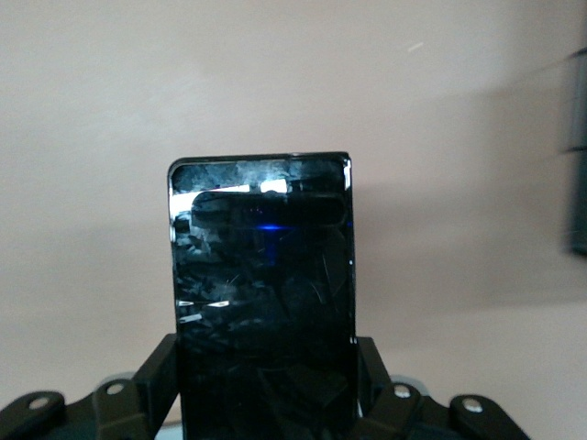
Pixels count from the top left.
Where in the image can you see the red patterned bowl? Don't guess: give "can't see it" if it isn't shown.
can't see it
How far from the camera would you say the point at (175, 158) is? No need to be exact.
32 cm
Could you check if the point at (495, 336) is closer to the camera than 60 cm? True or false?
True
